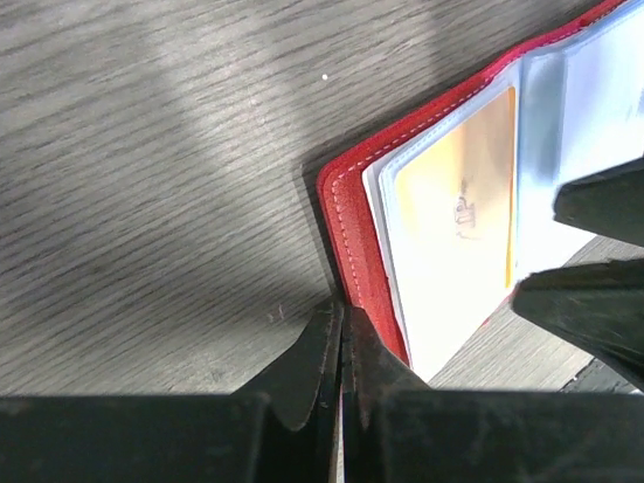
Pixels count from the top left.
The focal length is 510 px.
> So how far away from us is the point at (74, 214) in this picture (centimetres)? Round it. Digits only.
10
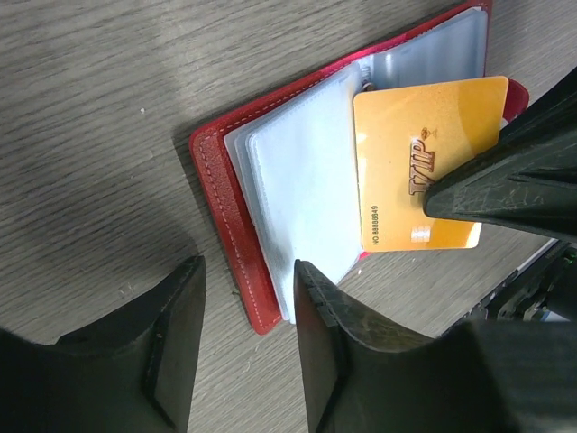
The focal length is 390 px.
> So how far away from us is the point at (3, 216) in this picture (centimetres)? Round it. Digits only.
10
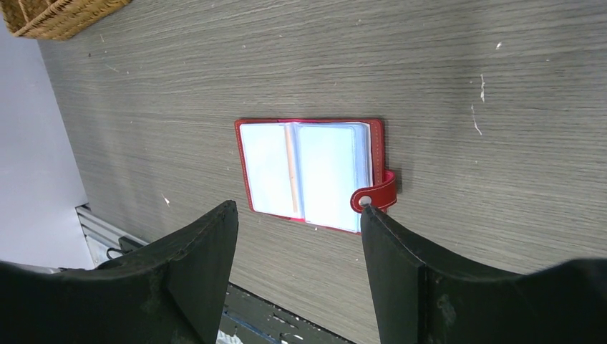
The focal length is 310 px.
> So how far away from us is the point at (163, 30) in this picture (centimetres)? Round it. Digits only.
35
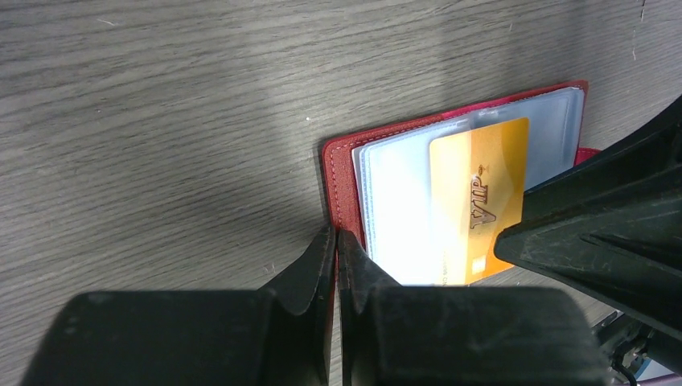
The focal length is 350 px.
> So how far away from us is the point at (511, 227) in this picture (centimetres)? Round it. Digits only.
16
